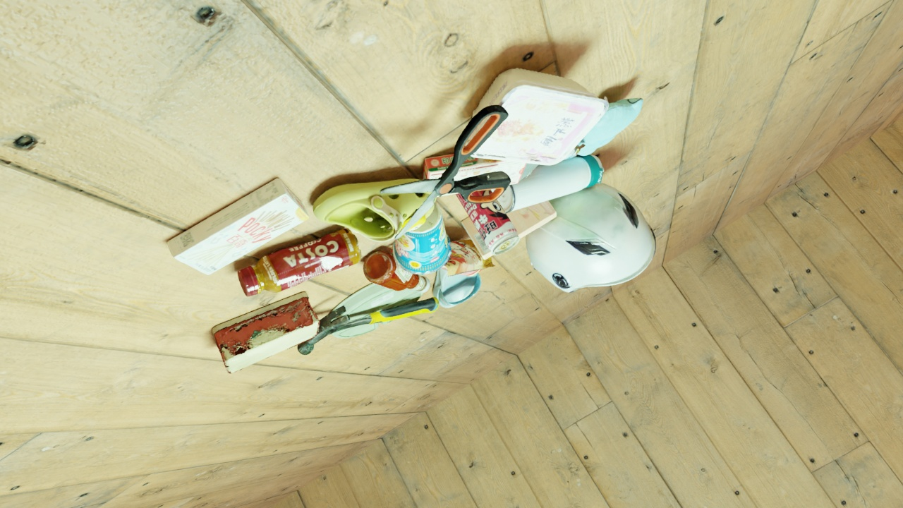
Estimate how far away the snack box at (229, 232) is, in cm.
81.5
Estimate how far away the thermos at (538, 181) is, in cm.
115.3
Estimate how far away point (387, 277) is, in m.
1.17
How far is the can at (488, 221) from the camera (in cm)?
103.9
